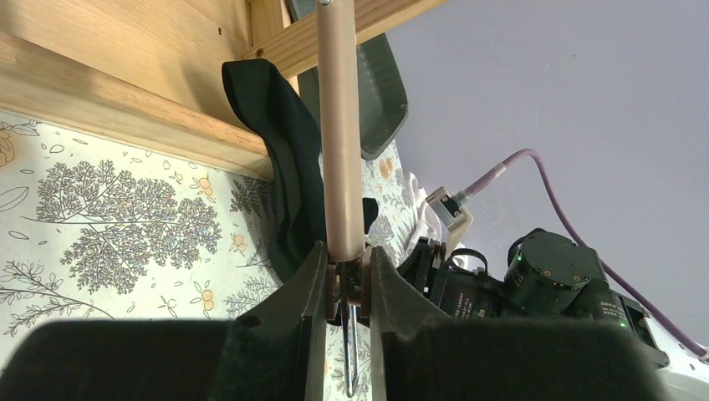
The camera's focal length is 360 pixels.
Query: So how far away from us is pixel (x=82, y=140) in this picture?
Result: ~23.2 centimetres
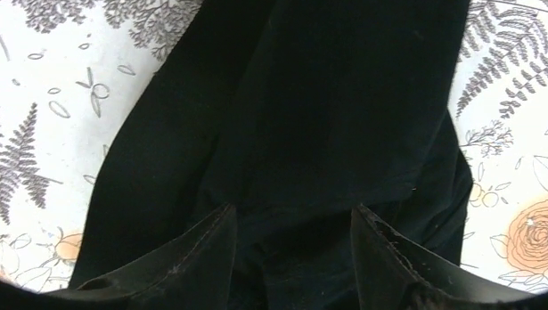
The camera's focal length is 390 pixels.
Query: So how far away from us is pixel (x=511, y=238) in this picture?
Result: ~19.2 centimetres
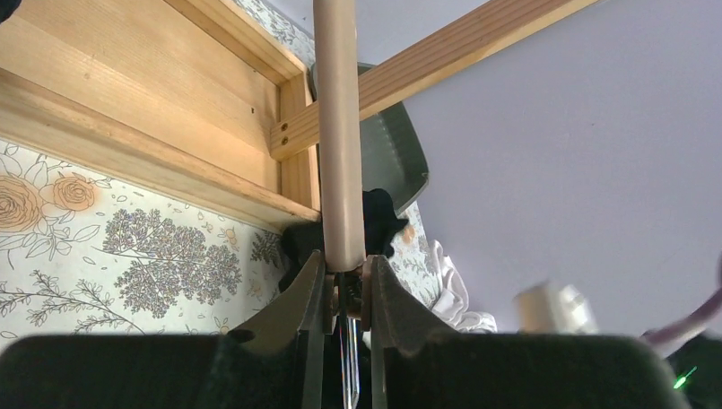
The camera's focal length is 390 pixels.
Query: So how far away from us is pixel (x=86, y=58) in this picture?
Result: ~31.1 centimetres
